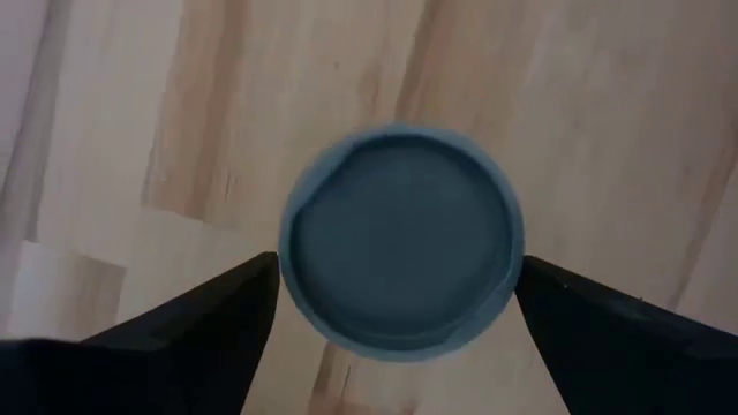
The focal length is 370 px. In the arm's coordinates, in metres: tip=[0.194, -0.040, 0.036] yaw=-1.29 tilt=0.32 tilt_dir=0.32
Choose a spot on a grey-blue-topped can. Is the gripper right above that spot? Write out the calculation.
Grey-blue-topped can: at (400, 232)
Where the gripper would land: (406, 276)
Offset right in the picture ≈ -0.002 m
Offset up in the picture ≈ 0.013 m
Picture right, in the arm's axes = (cos(yaw), sin(yaw)) = (cos(-1.29), sin(-1.29)) = (0.277, -0.961)
Picture up, in the arm's axes = (-sin(yaw), cos(yaw)) = (0.961, 0.277)
Move = offset right × picture right + offset up × picture up = -0.002 × (0.277, -0.961) + 0.013 × (0.961, 0.277) = (0.012, 0.006) m
Target = tip + move = (0.194, -0.040) + (0.012, 0.006) = (0.206, -0.034) m
Distance to move = √(0.012² + 0.006²) = 0.013 m
Lined up (within 0.02 m)? 0.013 < 0.02, so yes
